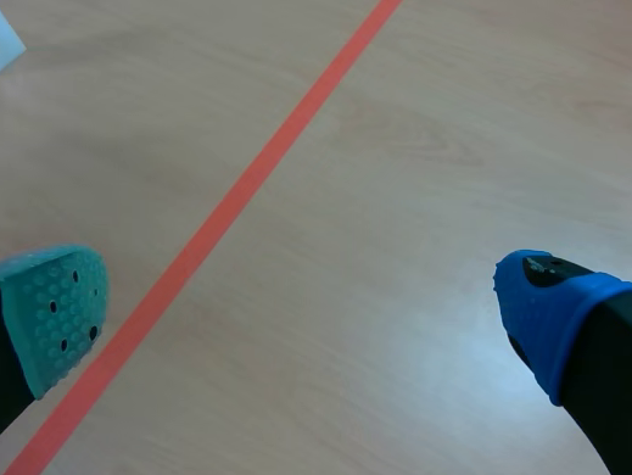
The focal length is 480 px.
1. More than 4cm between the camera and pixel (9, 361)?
yes
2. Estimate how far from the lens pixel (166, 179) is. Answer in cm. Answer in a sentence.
It's roughly 41.5cm from the lens.
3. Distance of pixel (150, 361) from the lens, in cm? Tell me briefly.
33.3cm, roughly.
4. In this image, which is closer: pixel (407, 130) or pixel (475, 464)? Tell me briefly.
Going with pixel (475, 464).
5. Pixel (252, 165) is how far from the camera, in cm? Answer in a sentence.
That's 41.7cm.
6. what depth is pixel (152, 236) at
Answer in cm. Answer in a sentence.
It's roughly 38.5cm from the lens.
